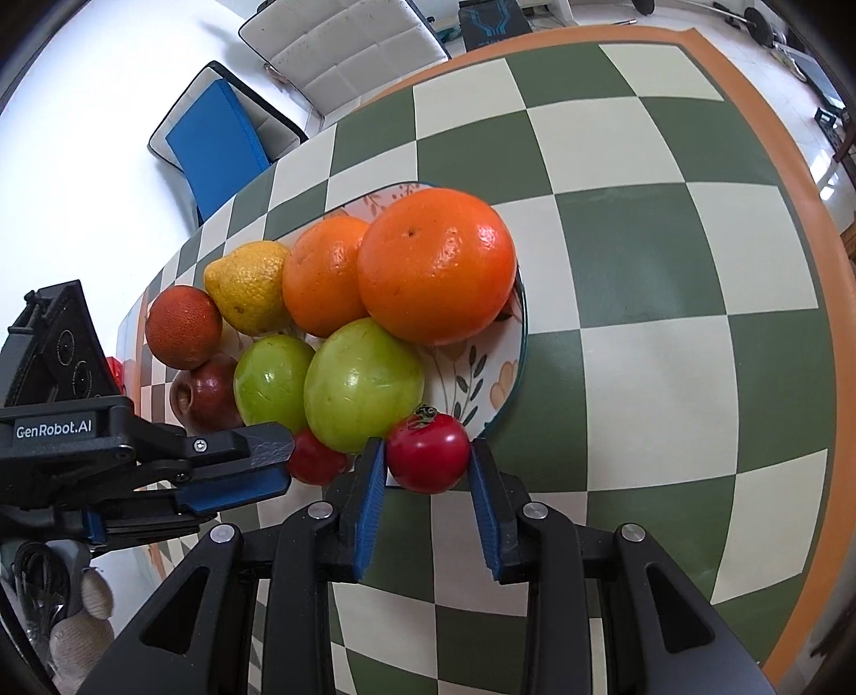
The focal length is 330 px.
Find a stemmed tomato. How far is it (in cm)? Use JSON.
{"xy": [428, 452], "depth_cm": 10.7}
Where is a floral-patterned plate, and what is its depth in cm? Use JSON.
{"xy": [503, 383], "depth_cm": 13.0}
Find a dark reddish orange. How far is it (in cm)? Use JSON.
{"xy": [183, 327], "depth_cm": 15.3}
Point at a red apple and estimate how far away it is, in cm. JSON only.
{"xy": [206, 393], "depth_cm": 18.6}
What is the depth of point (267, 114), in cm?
66.9
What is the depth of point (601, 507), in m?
0.127
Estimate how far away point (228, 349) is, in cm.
23.7
